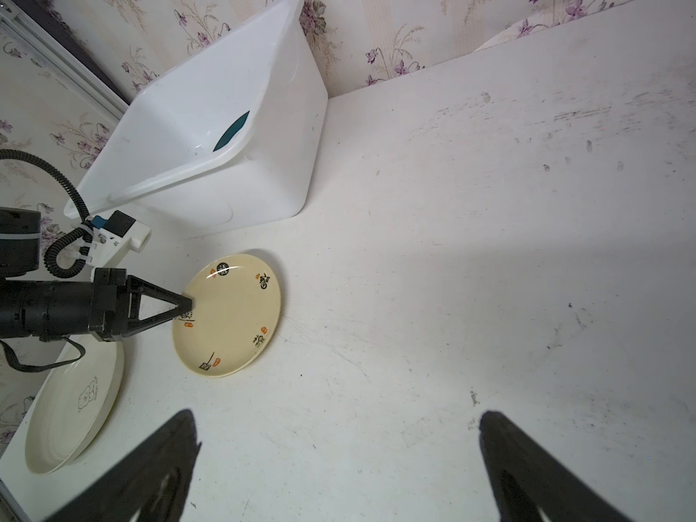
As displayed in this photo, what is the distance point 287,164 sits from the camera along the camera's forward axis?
38.0 cm

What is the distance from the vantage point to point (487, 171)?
1.083 feet

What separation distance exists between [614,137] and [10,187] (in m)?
0.956

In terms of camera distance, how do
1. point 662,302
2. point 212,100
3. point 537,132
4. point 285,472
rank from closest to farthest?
point 662,302 → point 285,472 → point 537,132 → point 212,100

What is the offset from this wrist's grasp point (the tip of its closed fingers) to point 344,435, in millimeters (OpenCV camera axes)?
(1, 98, 174)

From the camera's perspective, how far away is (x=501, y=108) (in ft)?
1.185

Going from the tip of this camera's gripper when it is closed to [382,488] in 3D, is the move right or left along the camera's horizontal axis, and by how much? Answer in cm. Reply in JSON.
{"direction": "right", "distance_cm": 3.2}

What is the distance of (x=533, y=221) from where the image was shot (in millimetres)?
286

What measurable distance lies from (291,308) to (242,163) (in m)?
0.169

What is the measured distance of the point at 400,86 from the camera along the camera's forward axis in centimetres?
46.5

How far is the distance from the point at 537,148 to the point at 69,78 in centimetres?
90.7

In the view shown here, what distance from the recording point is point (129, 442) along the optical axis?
14.56 inches

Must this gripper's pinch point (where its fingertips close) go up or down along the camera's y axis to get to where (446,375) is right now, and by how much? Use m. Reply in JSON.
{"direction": "down", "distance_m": 0.041}

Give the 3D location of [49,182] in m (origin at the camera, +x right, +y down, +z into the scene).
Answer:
(-0.645, -0.159, 0.593)

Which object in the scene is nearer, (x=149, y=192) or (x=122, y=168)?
(x=149, y=192)

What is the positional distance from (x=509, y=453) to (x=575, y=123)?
0.346m

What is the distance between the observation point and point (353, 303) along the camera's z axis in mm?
326

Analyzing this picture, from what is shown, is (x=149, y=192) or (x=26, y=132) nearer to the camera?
(x=149, y=192)

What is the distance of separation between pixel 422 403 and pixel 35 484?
59.6cm

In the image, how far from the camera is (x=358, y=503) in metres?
0.242

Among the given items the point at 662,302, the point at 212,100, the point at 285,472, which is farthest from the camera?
the point at 212,100

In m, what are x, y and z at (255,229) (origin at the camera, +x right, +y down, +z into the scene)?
(-0.150, -0.048, 0.462)

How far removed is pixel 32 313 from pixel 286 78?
378 millimetres

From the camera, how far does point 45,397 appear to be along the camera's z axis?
467 mm

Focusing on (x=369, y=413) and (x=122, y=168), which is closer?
(x=369, y=413)

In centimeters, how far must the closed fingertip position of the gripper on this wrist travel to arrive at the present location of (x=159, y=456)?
5.0

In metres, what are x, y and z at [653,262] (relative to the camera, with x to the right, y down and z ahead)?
(0.230, 0.001, 0.235)
